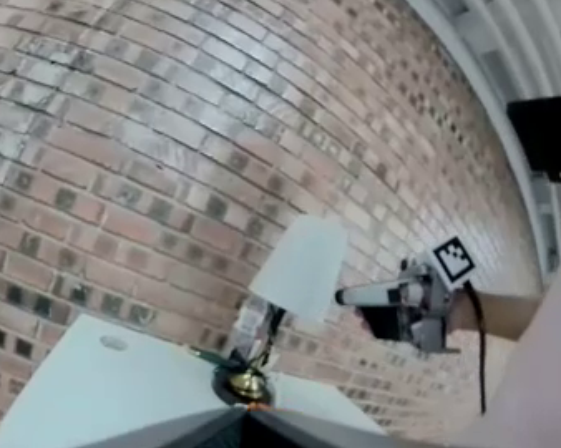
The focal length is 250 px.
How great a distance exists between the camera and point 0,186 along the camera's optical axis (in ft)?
1.10

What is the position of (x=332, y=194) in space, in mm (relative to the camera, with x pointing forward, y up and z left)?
(735, 83, -147)

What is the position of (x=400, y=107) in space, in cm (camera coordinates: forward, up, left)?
(92.7, 44.3, -44.9)

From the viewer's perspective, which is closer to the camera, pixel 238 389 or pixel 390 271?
pixel 238 389

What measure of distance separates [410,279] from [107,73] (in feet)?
2.29

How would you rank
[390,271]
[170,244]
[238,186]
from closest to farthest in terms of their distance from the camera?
[170,244], [238,186], [390,271]

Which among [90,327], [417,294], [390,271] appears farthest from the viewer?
[390,271]

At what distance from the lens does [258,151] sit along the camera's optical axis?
626 mm

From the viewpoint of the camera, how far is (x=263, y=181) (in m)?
0.63

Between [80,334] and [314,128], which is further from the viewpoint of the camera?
[314,128]

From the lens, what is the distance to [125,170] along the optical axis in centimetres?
47.4

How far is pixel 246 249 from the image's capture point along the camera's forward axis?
0.60m

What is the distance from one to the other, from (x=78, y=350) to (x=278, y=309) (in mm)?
377

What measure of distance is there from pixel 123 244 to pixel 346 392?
2.738 feet

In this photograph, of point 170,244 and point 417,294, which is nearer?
point 417,294

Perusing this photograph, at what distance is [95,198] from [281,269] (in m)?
0.40

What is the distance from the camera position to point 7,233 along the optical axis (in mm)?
336

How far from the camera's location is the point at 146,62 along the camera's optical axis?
509 mm

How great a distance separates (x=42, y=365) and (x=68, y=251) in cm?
26.9

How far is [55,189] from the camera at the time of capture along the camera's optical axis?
39.8cm

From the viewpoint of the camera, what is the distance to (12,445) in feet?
0.27

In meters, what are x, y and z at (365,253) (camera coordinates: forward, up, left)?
(0.797, -0.084, -0.271)

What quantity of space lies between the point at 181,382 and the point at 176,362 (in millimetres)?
63
